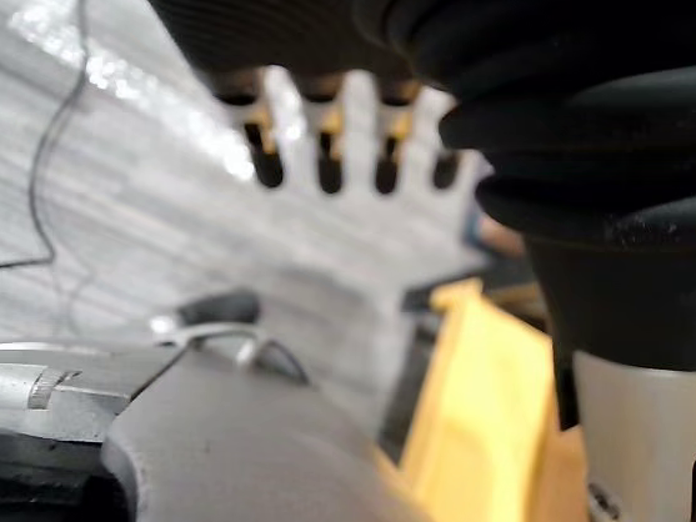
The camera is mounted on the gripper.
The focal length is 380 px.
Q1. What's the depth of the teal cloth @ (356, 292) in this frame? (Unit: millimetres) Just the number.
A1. No teal cloth in this image.

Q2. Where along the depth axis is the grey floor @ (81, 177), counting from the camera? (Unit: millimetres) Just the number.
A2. 531

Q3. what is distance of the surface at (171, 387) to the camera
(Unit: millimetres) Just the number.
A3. 125

